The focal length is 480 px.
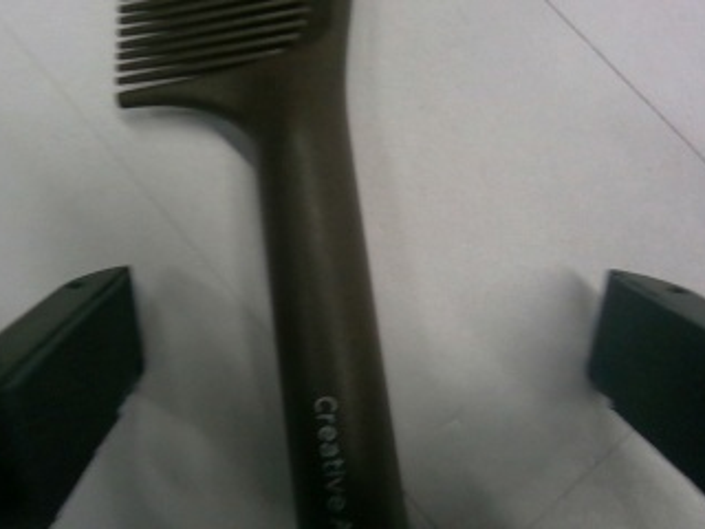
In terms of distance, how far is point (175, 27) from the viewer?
9.6 centimetres

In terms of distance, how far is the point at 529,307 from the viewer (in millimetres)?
101

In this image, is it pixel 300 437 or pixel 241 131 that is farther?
pixel 241 131

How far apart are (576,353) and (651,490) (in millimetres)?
31

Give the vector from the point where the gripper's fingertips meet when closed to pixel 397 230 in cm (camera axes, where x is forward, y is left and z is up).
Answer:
(-1.2, -0.8, 1.3)

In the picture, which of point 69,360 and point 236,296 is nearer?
point 69,360

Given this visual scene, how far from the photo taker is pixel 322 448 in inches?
3.06

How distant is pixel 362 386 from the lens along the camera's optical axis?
8.1 centimetres

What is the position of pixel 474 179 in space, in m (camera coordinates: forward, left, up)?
(0.102, -0.025, 0.018)

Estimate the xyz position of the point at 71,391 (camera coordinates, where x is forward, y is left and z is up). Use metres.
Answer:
(0.064, 0.039, -0.018)

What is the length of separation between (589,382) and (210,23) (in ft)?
0.348

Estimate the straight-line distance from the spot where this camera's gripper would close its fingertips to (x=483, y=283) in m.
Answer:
0.029

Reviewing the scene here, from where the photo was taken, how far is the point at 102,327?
0.238 ft

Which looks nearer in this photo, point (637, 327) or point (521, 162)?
point (637, 327)

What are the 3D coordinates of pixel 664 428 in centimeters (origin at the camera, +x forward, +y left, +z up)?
(7.4, -4.6, -2.4)

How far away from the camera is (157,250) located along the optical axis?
9.6 cm

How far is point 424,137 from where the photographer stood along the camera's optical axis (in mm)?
102

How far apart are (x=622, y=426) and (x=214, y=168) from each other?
99 millimetres

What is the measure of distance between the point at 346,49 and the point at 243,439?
82 millimetres

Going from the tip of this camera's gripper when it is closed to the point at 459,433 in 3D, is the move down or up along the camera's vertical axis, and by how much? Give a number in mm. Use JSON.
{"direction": "down", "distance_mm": 28}

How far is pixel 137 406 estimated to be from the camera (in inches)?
3.69

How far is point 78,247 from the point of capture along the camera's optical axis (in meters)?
0.095

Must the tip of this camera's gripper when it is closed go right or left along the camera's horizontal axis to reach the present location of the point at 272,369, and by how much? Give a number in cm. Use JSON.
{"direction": "left", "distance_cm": 1.7}

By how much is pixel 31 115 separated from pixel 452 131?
9.0 cm
